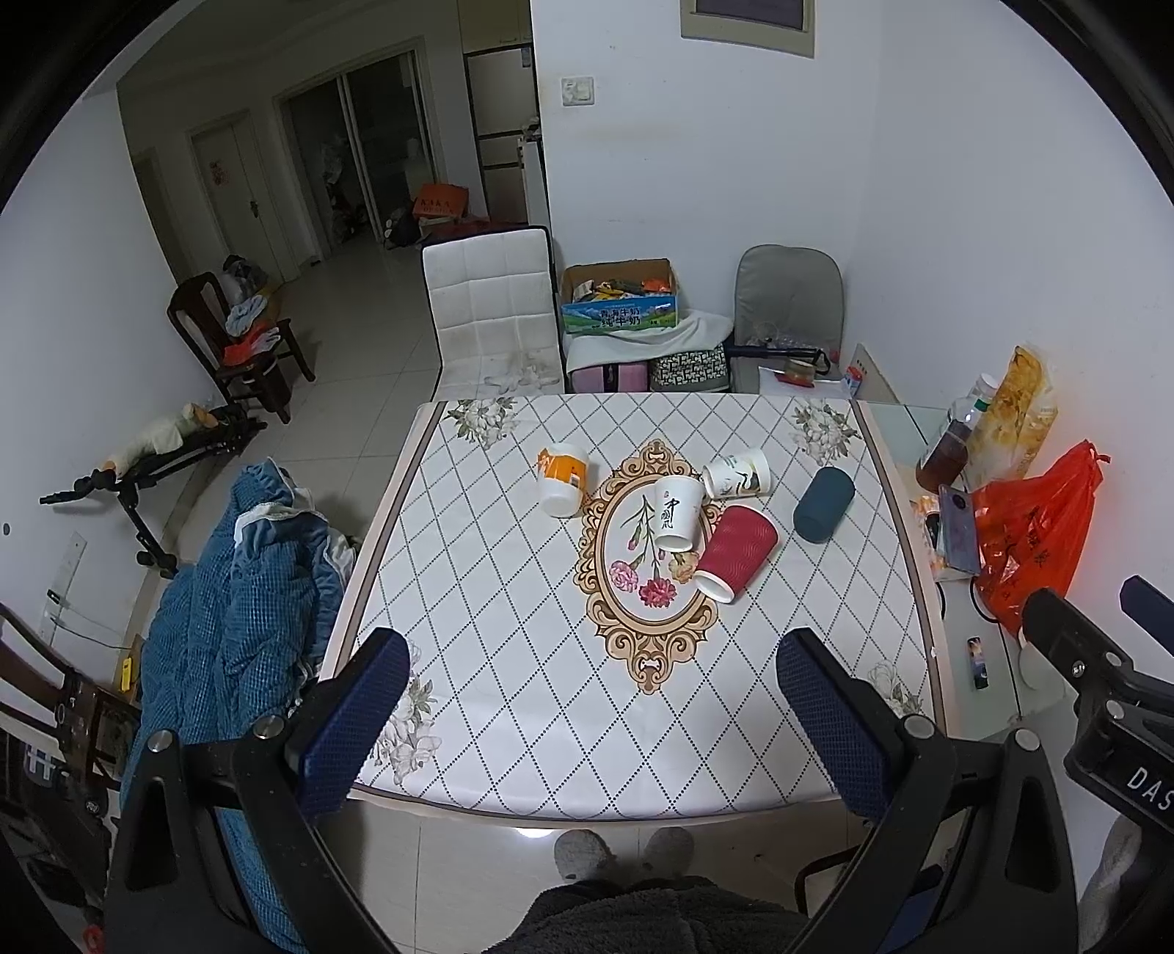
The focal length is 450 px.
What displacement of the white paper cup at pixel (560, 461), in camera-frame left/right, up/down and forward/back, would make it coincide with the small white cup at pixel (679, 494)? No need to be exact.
7 inches right / 2 inches down / 2 inches back
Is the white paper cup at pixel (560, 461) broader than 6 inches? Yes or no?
no
